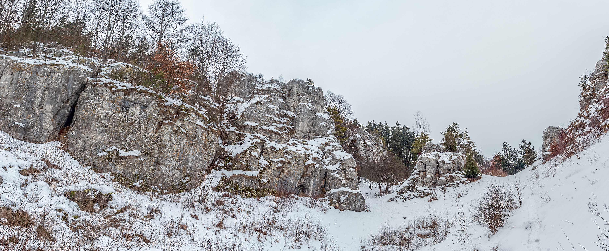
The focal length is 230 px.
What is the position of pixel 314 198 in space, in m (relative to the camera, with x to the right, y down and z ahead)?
(0.69, 5.07, 16.25)

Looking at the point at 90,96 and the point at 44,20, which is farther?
the point at 44,20

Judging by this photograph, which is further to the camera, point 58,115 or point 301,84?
point 301,84

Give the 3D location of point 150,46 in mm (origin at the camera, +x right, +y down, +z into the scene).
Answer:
(-12864, -6571, 19422)

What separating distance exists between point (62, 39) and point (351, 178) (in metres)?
24.5

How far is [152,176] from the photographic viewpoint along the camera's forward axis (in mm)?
11584

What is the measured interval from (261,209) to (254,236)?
2.94 metres

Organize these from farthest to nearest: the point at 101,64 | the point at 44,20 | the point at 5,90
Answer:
1. the point at 44,20
2. the point at 101,64
3. the point at 5,90

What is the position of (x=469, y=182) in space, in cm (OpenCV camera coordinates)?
(1332, 462, 1903)

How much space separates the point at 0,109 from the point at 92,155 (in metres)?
4.32

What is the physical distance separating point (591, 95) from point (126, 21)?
113ft

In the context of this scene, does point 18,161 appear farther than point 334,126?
No

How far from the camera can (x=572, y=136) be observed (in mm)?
12995

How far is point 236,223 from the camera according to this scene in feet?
32.1

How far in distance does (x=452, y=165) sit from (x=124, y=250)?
22665mm

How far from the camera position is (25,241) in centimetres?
442

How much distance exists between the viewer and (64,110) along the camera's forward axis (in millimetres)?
11618

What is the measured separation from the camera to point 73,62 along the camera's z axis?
489 inches

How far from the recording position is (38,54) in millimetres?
12809

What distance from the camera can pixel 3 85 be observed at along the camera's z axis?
1074 centimetres

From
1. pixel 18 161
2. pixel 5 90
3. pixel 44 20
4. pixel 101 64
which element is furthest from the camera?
pixel 44 20

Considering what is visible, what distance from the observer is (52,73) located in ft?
37.8

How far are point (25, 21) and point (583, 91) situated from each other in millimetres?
39064
